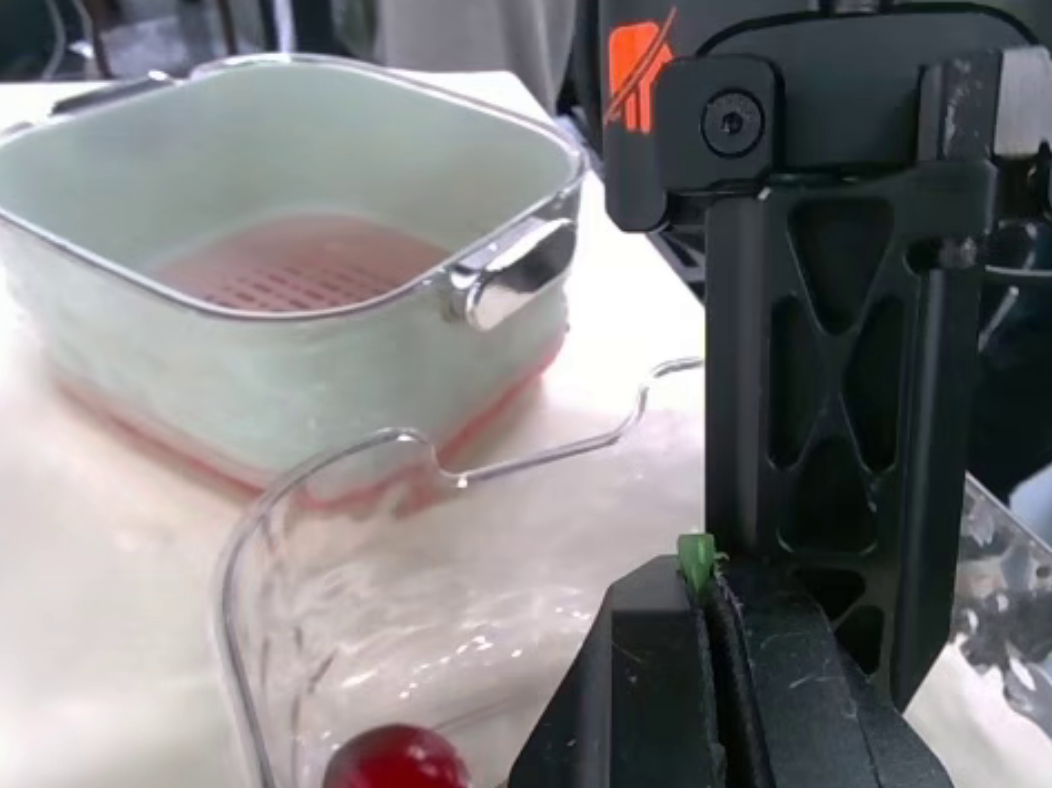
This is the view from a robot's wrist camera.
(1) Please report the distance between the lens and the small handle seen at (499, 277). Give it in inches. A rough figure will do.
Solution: 9 inches
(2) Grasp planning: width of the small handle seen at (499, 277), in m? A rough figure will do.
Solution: 0.02 meters
